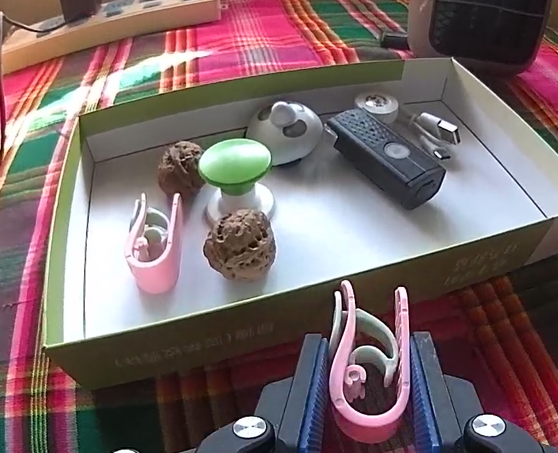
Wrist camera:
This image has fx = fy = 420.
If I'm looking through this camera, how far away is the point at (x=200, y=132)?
Approx. 24.6 cm.
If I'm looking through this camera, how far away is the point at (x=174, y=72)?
Approx. 31.4 cm.
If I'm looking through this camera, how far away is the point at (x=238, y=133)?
Approx. 24.8 cm.
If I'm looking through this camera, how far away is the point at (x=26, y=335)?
Approx. 16.7 cm.
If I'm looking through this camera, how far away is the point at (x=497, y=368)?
Approx. 14.5 cm.
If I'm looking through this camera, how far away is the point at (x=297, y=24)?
Approx. 38.2 cm.
